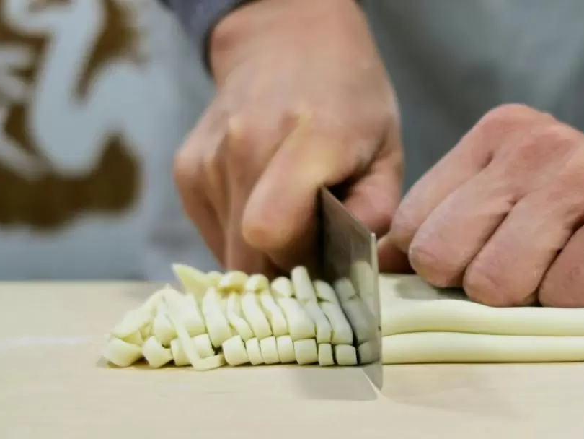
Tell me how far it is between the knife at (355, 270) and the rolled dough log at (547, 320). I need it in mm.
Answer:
Approx. 64 millimetres.
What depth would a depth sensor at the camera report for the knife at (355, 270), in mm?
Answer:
Approx. 349 millimetres.
